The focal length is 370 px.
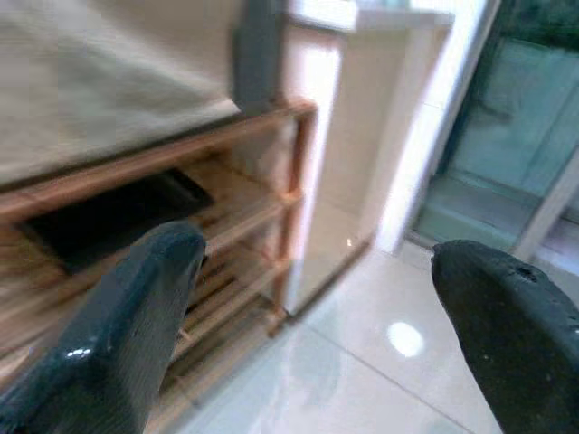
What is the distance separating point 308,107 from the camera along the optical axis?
2.085 ft

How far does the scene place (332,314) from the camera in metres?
1.041

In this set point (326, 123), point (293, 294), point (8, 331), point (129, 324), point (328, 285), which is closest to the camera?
point (129, 324)

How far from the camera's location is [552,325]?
6.2 centimetres

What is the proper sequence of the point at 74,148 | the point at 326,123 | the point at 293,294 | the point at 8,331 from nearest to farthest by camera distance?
the point at 74,148 → the point at 8,331 → the point at 326,123 → the point at 293,294

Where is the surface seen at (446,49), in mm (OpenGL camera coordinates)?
(406, 425, -940)

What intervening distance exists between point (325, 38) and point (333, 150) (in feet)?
0.673

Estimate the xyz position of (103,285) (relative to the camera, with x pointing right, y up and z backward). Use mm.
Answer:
(-34, -13, -67)

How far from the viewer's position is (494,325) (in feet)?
0.248

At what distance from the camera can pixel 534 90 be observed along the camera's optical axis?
3.302ft

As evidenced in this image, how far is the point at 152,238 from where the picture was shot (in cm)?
8.3

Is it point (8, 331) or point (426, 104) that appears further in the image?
point (426, 104)

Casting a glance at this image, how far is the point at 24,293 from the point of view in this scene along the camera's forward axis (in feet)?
1.505

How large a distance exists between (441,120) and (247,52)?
72.8 cm

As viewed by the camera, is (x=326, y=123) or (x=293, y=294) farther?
(x=293, y=294)

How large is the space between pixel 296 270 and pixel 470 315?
76.9 centimetres

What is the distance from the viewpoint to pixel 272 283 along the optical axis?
84.8cm

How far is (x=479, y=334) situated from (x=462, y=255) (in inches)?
0.70

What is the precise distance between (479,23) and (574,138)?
0.416 metres

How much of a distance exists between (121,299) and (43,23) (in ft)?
1.023

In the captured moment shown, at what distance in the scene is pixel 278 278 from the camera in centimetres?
84.1

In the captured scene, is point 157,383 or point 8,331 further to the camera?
point 8,331

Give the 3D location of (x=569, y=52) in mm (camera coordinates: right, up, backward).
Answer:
(717, 412, -933)
